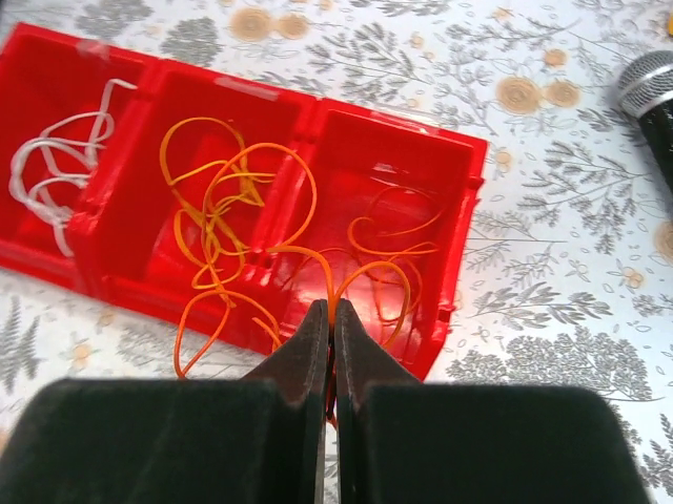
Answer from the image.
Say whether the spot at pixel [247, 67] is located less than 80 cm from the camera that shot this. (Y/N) Y
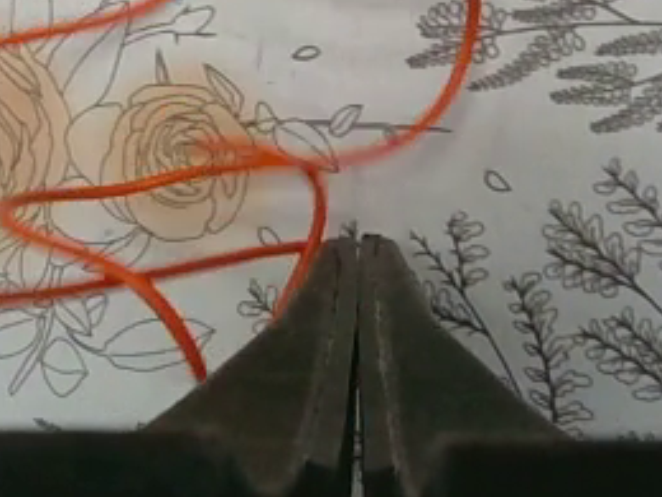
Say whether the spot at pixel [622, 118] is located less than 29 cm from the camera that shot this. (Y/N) Y
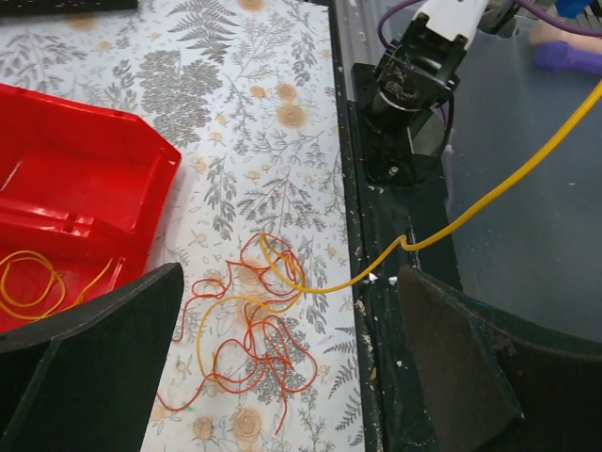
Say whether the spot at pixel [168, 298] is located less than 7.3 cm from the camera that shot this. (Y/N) N
